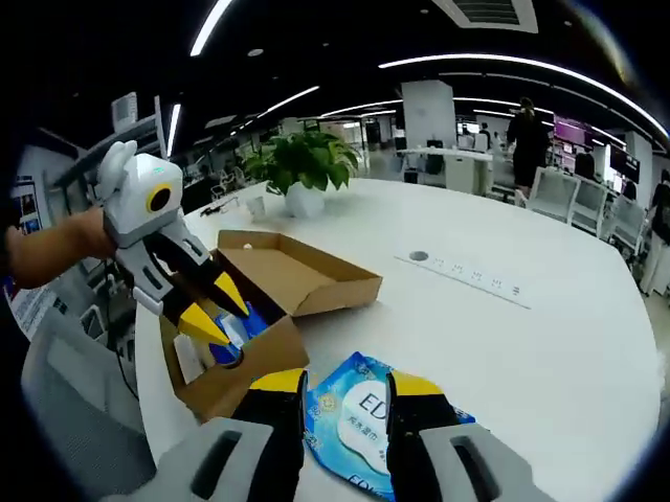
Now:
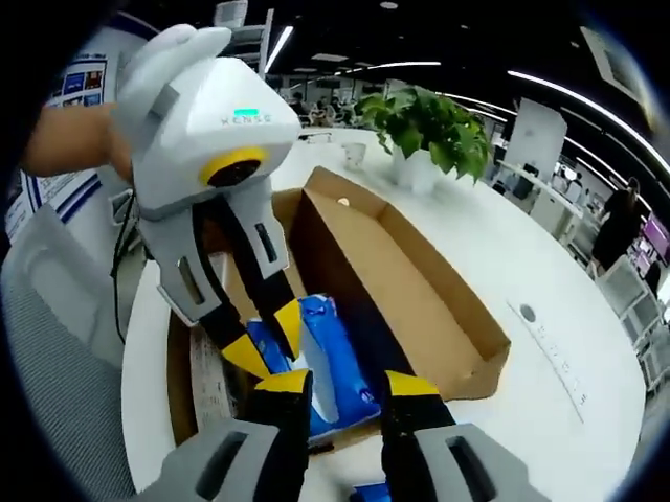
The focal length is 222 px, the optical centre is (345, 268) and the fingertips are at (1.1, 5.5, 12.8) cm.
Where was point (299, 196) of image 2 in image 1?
[216, 253]
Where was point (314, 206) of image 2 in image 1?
[226, 257]
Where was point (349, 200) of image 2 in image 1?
[251, 244]
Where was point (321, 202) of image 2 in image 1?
[231, 252]
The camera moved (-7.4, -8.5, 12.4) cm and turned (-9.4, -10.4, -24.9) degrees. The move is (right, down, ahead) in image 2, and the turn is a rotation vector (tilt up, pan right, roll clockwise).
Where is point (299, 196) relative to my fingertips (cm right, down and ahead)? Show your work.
Same point in image 1: (216, 253)
Lens distortion: too large to triangulate
Depth ≈ 29.3 cm
Right of the camera ≈ -6.3 cm
Down from the camera ≈ -10.1 cm
From the fingertips = (right, down, depth) − fingertips = (-6.3, -10.1, 29.3) − (1.1, 5.5, 12.8) = (-7.4, -15.6, 16.5) cm
If I closed now, would that point be between the fingertips? no
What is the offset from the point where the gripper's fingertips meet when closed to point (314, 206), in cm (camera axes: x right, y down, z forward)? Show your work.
Same point in image 1: (226, 257)
Lens distortion: too large to triangulate
Depth ≈ 25.3 cm
Right of the camera ≈ -3.6 cm
Down from the camera ≈ -7.4 cm
From the fingertips = (right, down, depth) − fingertips = (-3.6, -7.4, 25.3) − (1.1, 5.5, 12.8) = (-4.7, -12.9, 12.5) cm
If I closed now, would that point be between the fingertips? no
